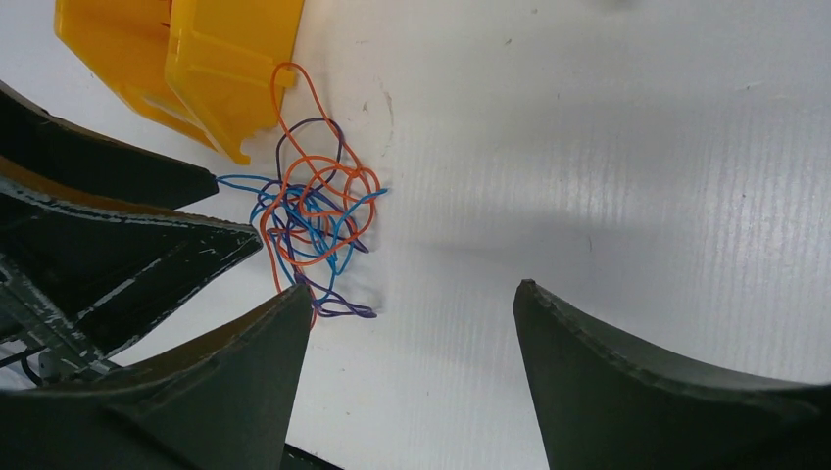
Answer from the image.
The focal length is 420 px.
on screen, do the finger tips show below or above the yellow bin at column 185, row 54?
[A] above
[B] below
B
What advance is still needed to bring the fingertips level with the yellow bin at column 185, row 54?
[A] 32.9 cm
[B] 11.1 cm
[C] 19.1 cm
B
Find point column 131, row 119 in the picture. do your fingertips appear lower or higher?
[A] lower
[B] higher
A
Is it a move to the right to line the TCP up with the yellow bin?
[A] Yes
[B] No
B
